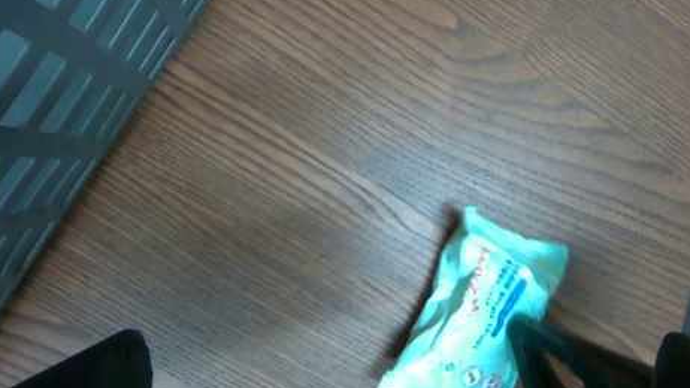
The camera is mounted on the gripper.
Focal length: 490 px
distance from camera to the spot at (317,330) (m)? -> 0.305
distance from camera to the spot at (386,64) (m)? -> 0.307
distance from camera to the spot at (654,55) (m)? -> 0.319
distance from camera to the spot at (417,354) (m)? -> 0.276
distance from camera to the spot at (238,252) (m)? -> 0.302
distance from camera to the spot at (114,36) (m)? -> 0.185
